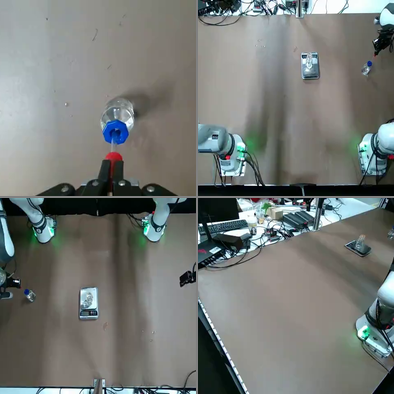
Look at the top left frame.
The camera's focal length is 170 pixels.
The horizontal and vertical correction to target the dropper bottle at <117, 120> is 0.0 centimetres to the right and 2.7 centimetres up.
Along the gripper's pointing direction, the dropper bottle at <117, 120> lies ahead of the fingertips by 9.3 centimetres.
